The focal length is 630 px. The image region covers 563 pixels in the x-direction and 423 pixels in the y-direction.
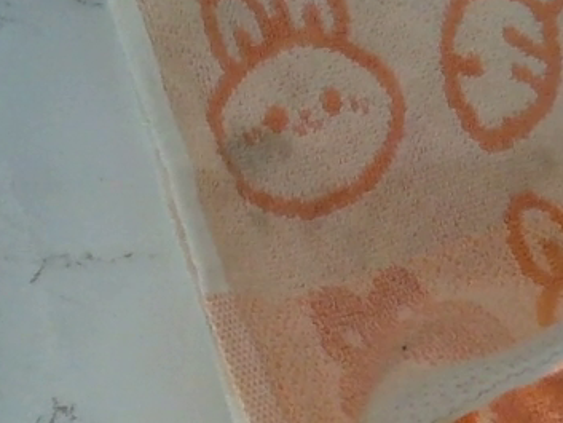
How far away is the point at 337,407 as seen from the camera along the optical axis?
0.145m

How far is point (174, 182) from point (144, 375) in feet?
0.156

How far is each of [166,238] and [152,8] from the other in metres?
0.061

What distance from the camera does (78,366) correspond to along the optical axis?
15.2 cm

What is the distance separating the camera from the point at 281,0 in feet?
0.558

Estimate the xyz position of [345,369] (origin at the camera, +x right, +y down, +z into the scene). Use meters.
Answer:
(0.015, 0.038, 0.147)

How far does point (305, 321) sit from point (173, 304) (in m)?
0.032

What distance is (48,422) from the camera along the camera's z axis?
149mm

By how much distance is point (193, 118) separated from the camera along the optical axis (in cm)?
16.5

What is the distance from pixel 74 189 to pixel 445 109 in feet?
0.315

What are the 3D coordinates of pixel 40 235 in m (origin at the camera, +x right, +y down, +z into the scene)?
(-0.057, 0.006, 0.159)

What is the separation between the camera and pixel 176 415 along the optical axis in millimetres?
149

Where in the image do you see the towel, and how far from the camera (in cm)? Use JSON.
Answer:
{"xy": [493, 126], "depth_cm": 16.2}

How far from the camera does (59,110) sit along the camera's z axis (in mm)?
166

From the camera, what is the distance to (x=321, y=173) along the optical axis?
0.159 metres
